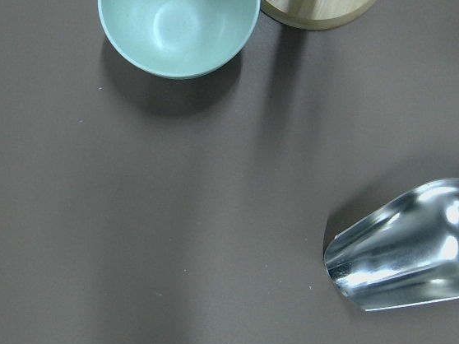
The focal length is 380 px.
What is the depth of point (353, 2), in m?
0.361
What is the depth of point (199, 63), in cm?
35.1
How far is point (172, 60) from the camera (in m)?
0.357
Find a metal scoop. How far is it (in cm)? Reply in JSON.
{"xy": [397, 248], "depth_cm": 33.1}
